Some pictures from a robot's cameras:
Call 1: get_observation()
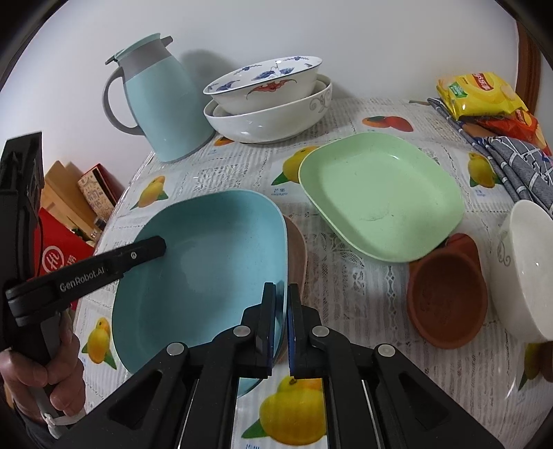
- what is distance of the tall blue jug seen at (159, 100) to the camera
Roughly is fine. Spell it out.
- two hundred forty-two millimetres
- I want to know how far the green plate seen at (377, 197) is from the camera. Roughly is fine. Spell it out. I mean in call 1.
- one hundred ninety-two millimetres
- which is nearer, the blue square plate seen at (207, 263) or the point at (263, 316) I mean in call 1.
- the point at (263, 316)
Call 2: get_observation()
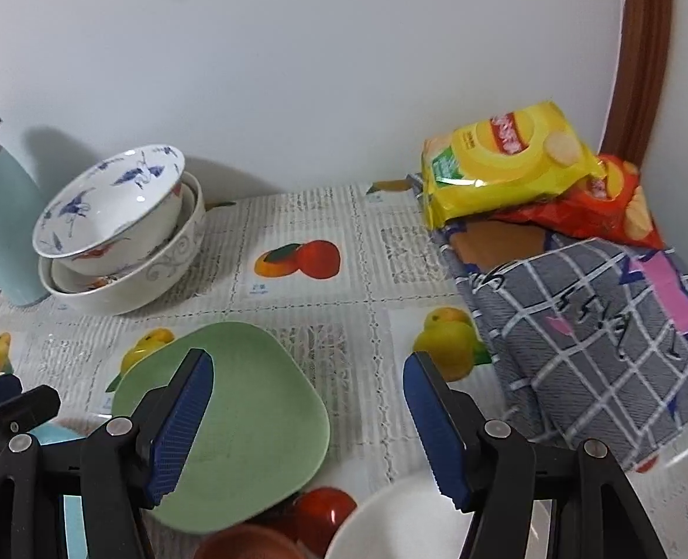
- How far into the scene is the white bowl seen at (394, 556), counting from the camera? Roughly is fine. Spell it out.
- one hundred sixty-two millimetres
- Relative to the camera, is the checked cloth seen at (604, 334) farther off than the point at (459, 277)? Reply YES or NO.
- NO
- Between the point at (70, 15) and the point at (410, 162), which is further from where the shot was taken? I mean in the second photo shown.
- the point at (410, 162)
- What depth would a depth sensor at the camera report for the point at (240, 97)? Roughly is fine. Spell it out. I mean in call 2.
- three hundred forty-three millimetres
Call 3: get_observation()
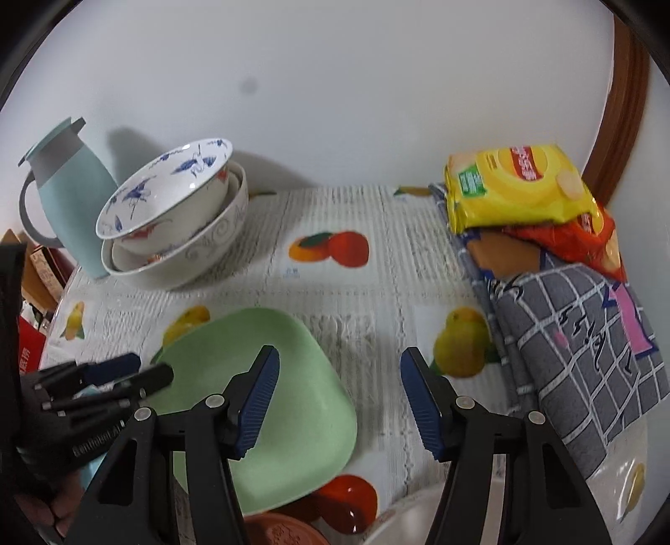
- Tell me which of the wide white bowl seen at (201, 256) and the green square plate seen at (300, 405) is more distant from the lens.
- the wide white bowl
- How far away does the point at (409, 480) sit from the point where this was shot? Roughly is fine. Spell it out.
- one hundred forty-one millimetres
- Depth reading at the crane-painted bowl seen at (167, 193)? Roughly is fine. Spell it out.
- two hundred seventy-three millimetres
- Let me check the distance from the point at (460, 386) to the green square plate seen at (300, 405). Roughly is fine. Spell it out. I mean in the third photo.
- one hundred twenty-six millimetres
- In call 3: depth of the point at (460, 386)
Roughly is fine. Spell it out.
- one hundred eighty millimetres
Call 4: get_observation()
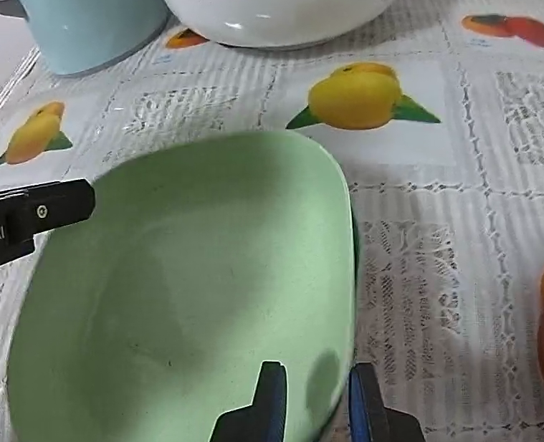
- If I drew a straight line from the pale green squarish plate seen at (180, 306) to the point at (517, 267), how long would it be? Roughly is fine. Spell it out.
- one hundred fifty-two millimetres
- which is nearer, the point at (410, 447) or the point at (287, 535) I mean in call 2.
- the point at (287, 535)
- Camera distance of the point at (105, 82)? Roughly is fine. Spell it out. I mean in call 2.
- two hundred ninety-two millimetres
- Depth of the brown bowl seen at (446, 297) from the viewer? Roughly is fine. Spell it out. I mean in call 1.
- one hundred nineteen millimetres
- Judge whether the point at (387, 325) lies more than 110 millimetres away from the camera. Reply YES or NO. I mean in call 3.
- YES
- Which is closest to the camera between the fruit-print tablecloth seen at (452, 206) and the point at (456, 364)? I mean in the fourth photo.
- the point at (456, 364)
